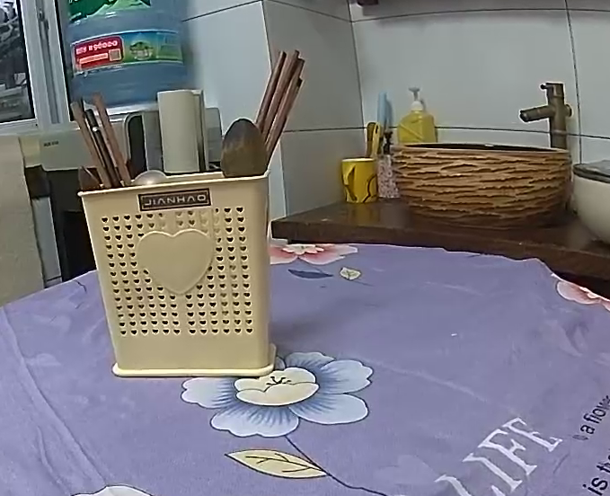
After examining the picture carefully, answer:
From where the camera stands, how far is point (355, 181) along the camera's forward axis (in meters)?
1.355

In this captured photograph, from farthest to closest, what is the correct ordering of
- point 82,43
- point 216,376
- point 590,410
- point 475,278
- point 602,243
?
point 82,43 > point 602,243 > point 475,278 > point 216,376 > point 590,410

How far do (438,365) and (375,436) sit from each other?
0.118 meters

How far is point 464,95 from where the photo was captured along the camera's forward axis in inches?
52.78

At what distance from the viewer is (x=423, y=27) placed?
1.355 m

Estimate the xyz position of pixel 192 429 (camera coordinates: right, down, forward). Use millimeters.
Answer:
(-73, 121, 350)

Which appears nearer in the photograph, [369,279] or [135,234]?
[135,234]

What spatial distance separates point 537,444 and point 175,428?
9.45 inches

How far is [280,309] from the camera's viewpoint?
1.908 ft

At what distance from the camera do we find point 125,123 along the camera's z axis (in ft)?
3.379

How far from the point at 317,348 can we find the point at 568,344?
0.771ft

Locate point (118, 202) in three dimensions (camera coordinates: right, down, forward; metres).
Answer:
(-0.137, -0.036, 0.395)

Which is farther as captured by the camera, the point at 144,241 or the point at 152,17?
the point at 152,17

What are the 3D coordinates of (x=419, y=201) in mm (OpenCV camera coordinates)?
(223, -93, 1058)

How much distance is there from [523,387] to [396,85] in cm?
117.6

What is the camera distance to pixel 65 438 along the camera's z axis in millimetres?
329

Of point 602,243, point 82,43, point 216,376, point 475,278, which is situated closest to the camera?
point 216,376

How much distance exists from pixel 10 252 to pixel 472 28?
4.145 ft

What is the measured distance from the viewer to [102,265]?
16.06 inches

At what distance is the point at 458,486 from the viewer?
272 millimetres

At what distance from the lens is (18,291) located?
118.0 centimetres

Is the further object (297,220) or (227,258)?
(297,220)

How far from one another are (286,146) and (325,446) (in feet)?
3.132
